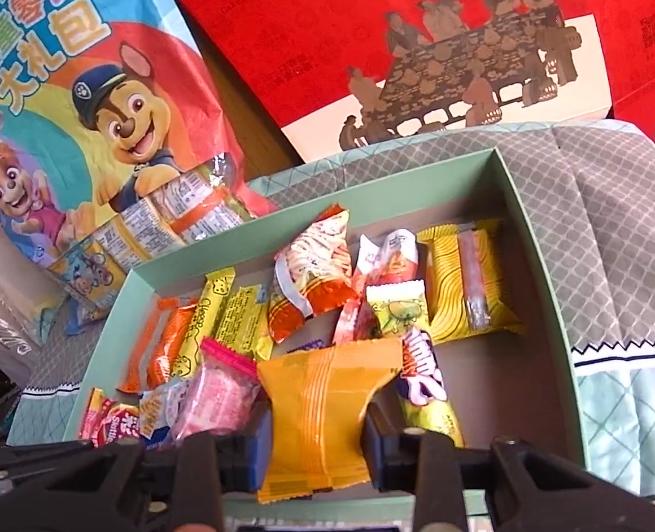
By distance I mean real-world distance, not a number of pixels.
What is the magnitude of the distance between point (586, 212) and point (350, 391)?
265mm

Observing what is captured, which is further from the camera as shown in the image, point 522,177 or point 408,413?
point 522,177

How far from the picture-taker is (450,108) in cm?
40.3

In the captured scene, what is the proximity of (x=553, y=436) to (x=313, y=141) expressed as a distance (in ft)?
1.19

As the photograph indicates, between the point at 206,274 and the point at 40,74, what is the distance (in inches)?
11.50

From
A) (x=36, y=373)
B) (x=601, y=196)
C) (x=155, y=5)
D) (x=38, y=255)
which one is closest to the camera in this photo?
(x=601, y=196)

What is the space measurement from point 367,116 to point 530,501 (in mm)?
410

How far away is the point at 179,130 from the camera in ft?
1.23

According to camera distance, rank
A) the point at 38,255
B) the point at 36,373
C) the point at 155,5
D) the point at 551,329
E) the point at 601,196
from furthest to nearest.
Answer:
the point at 36,373 → the point at 38,255 → the point at 155,5 → the point at 601,196 → the point at 551,329

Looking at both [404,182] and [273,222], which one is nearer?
[404,182]

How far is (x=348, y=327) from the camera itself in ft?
0.99

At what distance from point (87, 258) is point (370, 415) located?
1.462ft

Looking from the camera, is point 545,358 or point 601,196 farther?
point 601,196

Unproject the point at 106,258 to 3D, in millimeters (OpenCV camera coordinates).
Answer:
(-257, -13, 443)

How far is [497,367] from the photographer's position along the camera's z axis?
0.24m

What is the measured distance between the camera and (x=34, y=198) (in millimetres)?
416

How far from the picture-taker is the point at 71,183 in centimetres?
41.3

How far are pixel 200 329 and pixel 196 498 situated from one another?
310 millimetres

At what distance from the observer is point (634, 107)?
375 mm

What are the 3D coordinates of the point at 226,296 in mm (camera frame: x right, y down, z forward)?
(-97, 28, 395)

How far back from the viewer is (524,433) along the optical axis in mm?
202

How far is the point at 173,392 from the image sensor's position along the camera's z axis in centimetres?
30.6

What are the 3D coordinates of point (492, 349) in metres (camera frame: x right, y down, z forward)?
(0.104, 0.050, 0.246)
